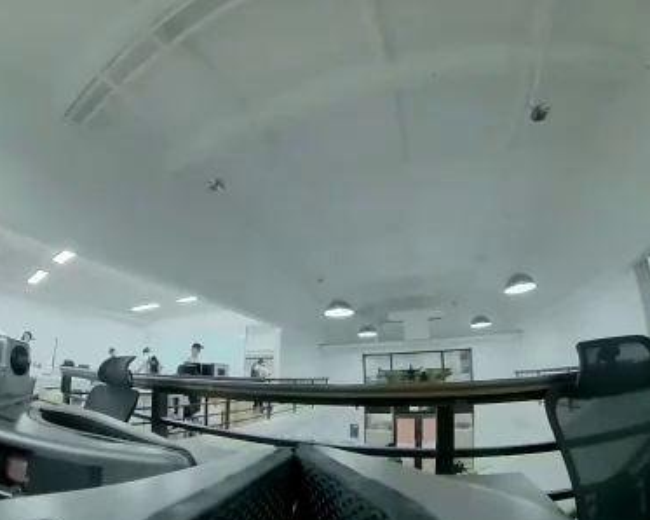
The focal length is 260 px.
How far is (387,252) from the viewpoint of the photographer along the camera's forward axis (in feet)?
15.702

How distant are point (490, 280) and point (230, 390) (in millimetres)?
5957

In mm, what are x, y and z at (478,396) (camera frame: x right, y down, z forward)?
(491, 404, 692)

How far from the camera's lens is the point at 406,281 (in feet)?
18.507

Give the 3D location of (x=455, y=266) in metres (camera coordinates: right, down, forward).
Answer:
(2.604, 0.057, 5.061)

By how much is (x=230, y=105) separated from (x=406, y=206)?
2645 millimetres

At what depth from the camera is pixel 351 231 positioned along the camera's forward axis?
169.55 inches

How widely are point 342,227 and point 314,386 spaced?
11.517ft

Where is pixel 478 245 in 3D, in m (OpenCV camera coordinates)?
(2.736, -0.340, 4.478)

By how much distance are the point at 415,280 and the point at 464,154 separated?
305.1 centimetres

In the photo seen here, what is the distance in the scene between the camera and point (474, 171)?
3252 millimetres

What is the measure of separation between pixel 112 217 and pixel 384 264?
4.433 metres

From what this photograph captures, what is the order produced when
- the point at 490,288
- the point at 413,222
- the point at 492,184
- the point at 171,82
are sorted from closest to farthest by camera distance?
the point at 171,82 < the point at 492,184 < the point at 413,222 < the point at 490,288

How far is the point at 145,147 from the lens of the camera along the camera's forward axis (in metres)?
2.611

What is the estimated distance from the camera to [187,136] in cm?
267.7

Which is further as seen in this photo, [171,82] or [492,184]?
[492,184]

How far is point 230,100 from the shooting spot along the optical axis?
242.6cm

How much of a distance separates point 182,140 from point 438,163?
301.7cm

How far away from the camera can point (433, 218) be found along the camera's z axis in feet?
13.286

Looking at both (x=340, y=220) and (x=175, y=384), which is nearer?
(x=175, y=384)

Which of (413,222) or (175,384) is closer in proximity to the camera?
(175,384)

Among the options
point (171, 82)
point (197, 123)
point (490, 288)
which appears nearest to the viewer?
point (171, 82)

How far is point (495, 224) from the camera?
4016 millimetres
